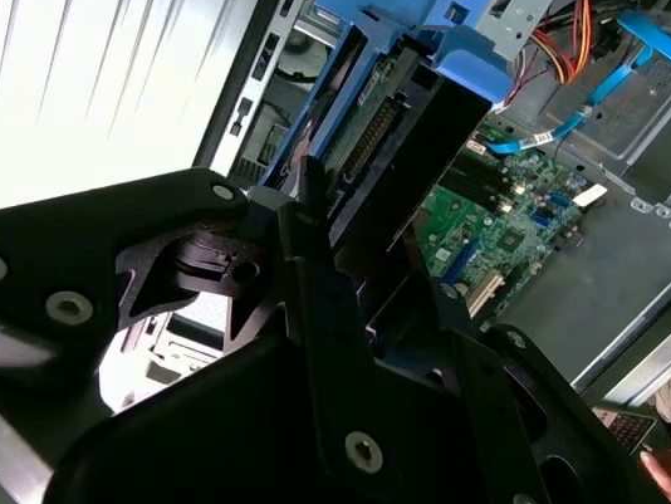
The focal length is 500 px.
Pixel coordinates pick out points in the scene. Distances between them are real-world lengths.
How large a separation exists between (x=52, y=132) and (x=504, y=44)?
1.309ft

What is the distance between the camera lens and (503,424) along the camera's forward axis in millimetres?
86

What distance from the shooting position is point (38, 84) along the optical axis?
42.8 cm

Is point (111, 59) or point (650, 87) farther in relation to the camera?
point (111, 59)

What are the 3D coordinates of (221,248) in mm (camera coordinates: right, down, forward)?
(-24, -1, 105)

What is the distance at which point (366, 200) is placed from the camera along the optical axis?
0.418ft

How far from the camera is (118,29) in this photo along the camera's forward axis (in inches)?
16.11

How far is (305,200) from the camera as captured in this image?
0.408ft

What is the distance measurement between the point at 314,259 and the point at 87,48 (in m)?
0.418

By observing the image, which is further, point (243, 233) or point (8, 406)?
point (243, 233)

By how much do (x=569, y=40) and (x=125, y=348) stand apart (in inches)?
15.92

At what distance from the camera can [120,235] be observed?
83mm

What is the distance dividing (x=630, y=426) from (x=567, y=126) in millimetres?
484

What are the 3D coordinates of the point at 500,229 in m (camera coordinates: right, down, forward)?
(0.163, -0.023, 0.499)

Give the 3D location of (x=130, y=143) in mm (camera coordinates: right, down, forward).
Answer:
(-195, -102, 460)

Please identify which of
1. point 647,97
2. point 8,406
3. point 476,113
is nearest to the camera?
point 8,406

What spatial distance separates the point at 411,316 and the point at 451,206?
0.378m

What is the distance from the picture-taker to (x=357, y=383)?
7.7 centimetres

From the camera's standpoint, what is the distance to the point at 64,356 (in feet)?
0.208

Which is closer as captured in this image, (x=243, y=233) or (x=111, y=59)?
(x=243, y=233)

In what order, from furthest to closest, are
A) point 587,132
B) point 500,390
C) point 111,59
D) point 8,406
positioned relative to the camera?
point 111,59
point 587,132
point 500,390
point 8,406

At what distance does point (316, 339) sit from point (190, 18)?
1.337 ft

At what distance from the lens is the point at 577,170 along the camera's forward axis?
1.580ft
